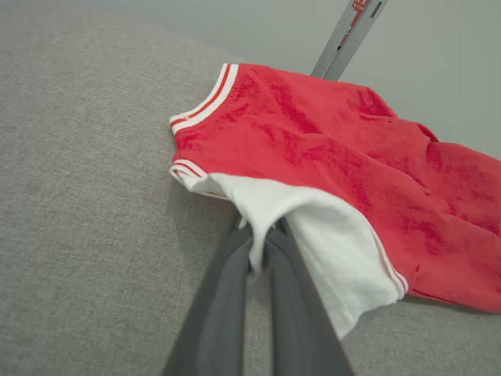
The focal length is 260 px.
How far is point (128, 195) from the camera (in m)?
0.158
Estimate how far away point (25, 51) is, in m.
0.220
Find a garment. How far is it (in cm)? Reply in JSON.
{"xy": [304, 133], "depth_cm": 24.9}
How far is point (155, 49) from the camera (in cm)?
29.8
